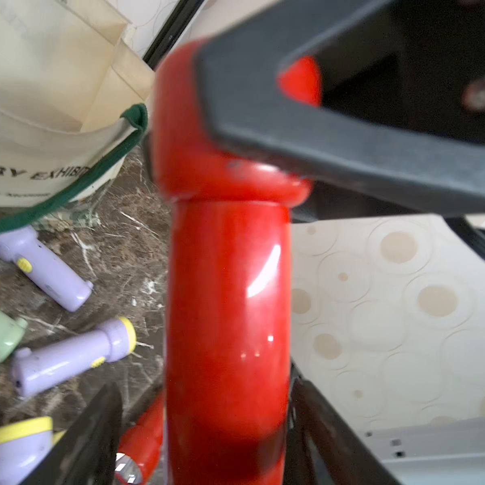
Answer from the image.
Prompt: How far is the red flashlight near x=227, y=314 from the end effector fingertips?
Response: It measures 46 mm.

